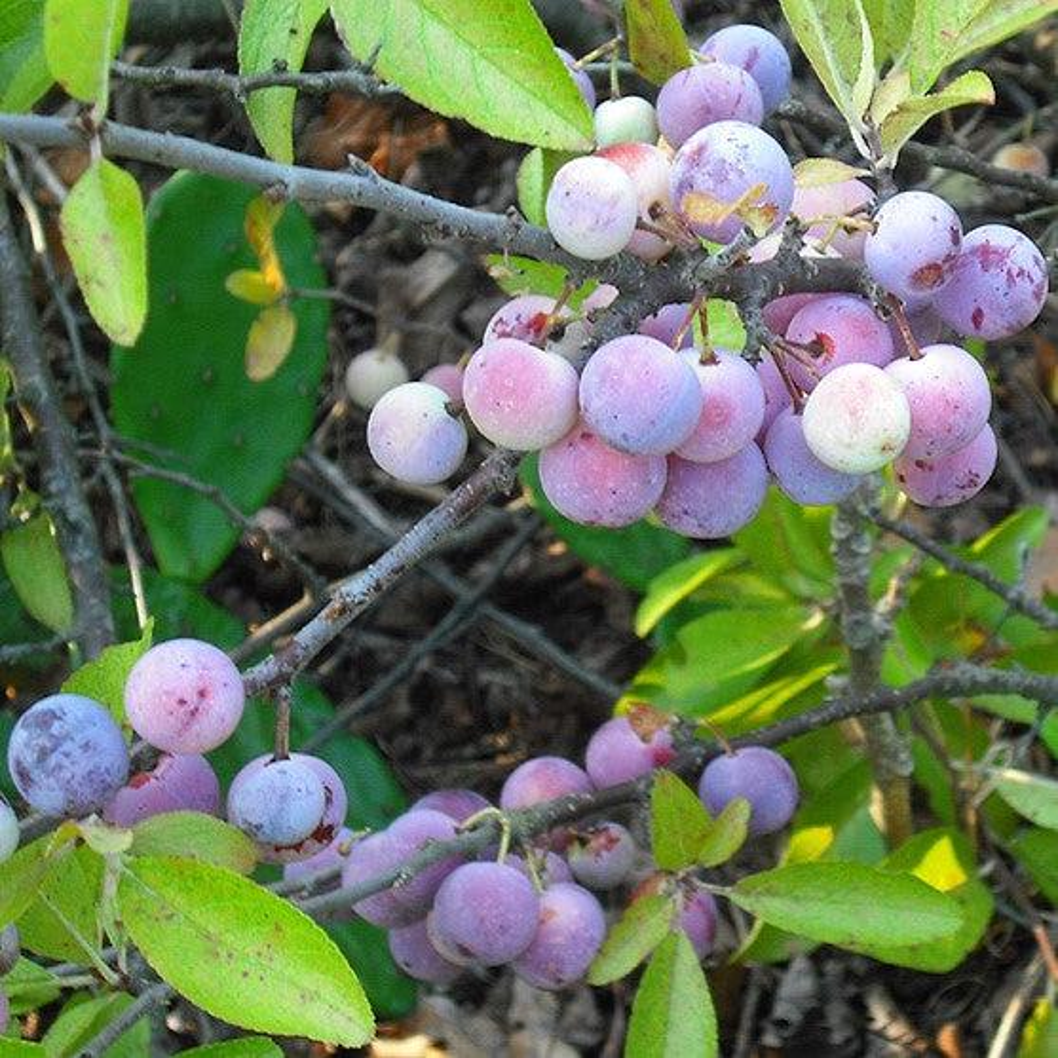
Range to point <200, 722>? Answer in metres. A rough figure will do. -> The depth is 0.35 metres.
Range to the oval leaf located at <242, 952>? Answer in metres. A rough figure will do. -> The depth is 0.37 metres.
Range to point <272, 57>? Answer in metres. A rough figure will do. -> The depth is 0.40 metres.
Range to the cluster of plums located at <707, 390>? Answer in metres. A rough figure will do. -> The depth is 0.35 metres.
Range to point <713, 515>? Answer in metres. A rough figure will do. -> The depth is 0.36 metres.
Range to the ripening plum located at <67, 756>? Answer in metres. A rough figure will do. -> The depth is 0.36 metres.
